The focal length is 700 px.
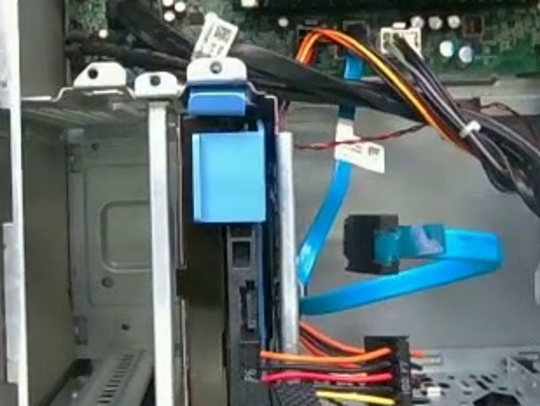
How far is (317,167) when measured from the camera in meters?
0.36

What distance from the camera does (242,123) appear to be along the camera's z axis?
0.21 meters

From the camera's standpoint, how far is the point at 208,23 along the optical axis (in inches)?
10.48

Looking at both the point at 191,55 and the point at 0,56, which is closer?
the point at 0,56

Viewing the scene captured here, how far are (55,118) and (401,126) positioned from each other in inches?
5.99

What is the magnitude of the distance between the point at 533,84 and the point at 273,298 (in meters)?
0.21

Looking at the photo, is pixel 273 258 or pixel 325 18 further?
pixel 325 18

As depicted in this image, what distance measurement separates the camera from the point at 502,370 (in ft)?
1.20

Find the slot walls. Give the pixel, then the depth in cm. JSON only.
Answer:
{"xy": [109, 247], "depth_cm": 35.8}

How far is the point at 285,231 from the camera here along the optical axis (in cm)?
21.6

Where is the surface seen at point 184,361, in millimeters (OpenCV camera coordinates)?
(-26, 47, 212)

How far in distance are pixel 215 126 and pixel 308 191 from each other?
0.16 meters

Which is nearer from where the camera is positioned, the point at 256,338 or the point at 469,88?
the point at 256,338

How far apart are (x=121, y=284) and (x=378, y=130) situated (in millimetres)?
152

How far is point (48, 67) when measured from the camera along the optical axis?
29.9 cm

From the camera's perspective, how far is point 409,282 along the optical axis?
0.822ft

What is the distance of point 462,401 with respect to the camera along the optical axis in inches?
12.92

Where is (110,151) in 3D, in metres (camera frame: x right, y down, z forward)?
(-0.082, -0.027, 0.355)

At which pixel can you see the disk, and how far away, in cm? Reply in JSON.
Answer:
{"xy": [231, 179], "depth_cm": 20.3}
